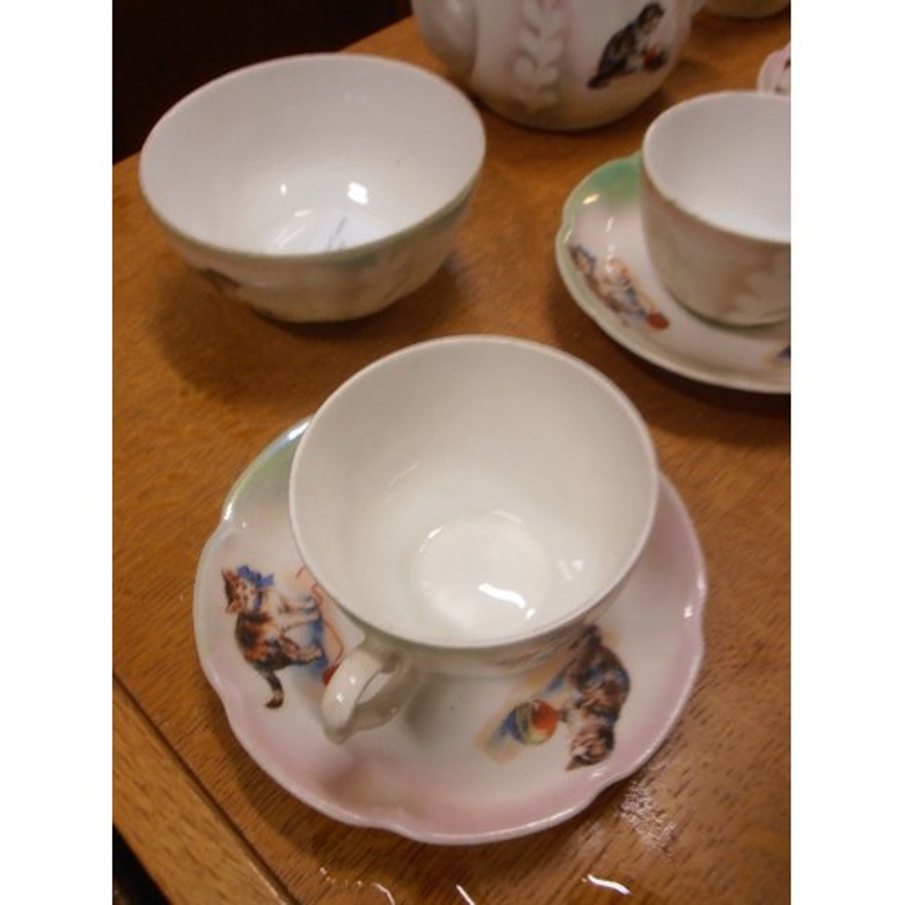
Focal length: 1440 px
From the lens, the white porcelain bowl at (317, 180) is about 0.414 m away.
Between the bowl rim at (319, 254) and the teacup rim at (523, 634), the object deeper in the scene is the bowl rim.
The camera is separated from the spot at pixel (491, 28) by 0.395 m.
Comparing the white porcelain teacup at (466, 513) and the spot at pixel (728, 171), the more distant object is the spot at pixel (728, 171).
